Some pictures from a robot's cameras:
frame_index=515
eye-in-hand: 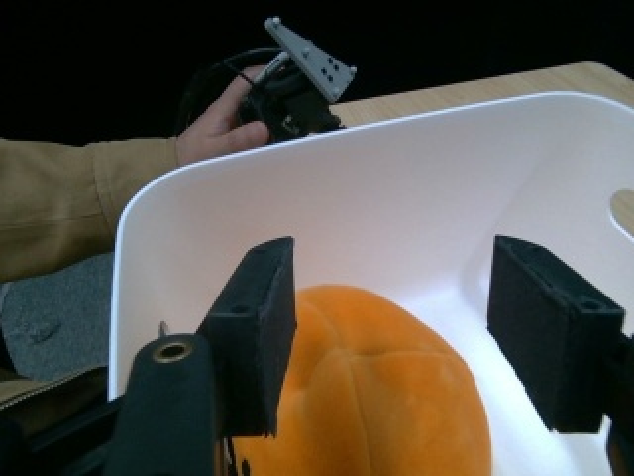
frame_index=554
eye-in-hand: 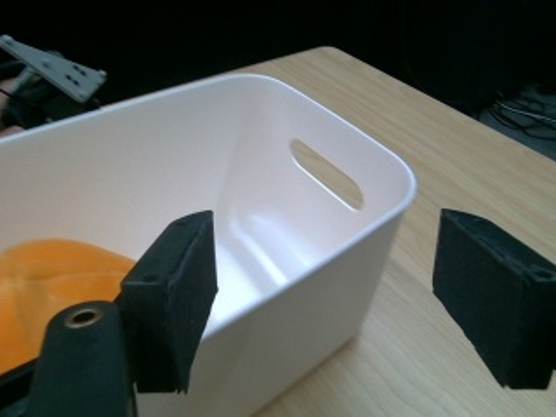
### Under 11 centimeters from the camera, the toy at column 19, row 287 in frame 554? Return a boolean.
False

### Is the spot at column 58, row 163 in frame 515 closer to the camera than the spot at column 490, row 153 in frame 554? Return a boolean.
True

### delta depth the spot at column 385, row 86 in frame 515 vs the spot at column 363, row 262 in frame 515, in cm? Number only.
117.3

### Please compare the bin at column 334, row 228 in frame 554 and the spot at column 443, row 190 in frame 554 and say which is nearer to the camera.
bin at column 334, row 228 in frame 554

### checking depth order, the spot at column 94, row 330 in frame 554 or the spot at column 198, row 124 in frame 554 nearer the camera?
spot at column 94, row 330 in frame 554

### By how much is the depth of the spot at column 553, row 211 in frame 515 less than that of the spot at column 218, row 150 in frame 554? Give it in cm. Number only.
6.0

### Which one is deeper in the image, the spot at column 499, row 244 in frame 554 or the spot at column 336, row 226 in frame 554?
spot at column 336, row 226 in frame 554

